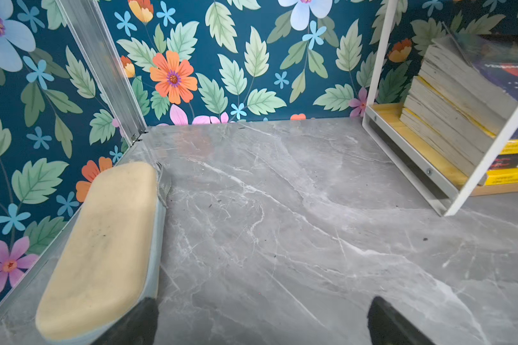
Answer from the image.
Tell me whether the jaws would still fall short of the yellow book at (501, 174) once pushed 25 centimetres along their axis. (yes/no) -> no
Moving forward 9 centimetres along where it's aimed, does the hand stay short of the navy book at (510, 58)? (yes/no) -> yes
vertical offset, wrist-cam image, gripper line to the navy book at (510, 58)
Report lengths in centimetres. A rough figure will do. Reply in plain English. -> Nudge it 10 centimetres up.
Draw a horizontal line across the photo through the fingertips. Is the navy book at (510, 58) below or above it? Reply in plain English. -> The navy book at (510, 58) appears above the fingertips in the photo.
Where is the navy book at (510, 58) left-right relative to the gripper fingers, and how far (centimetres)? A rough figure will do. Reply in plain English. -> Probably 26 centimetres to the right.
